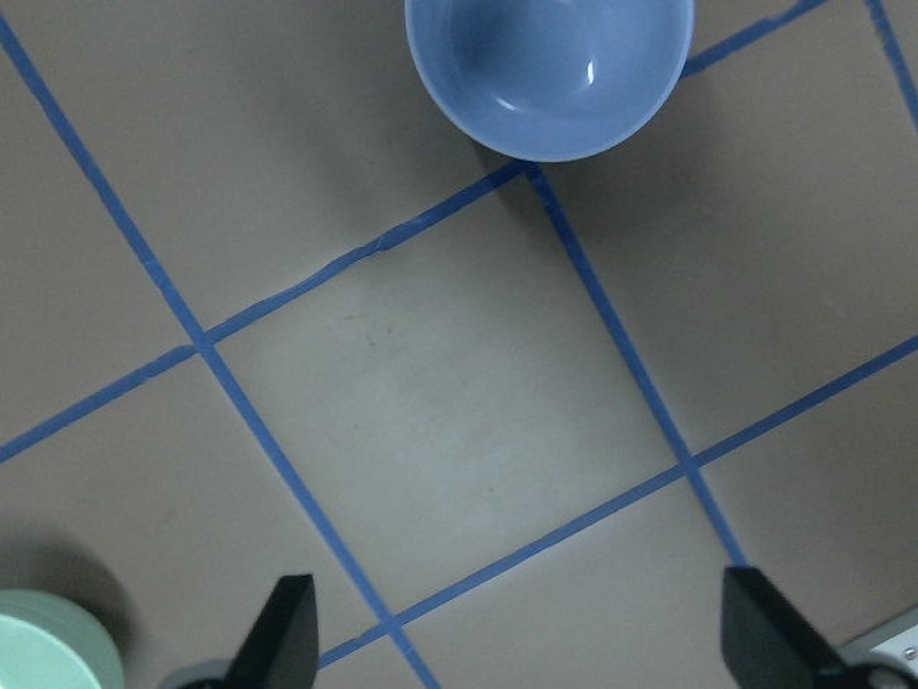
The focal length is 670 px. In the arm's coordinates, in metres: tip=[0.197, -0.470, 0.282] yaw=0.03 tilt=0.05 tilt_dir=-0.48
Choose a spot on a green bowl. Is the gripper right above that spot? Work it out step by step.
Green bowl: pixel (83, 656)
Where the gripper would land: (466, 374)
Offset right in the picture ≈ -0.235 m
Offset up in the picture ≈ -0.153 m
Picture right, in the arm's axes = (cos(yaw), sin(yaw)) = (cos(0.03), sin(0.03)) = (1.000, 0.030)
Picture up, in the arm's axes = (-sin(yaw), cos(yaw)) = (-0.030, 1.000)
Move = offset right × picture right + offset up × picture up = -0.235 × (1.000, 0.030) + (-0.153) × (-0.030, 1.000) = (-0.230, -0.160) m
Target = tip + move = (0.197, -0.470) + (-0.230, -0.160) = (-0.033, -0.630) m
Distance to move = √((-0.230)² + (-0.160)²) = 0.280 m
Lined up (within 0.02 m)? 0.280 ≥ 0.02, so no
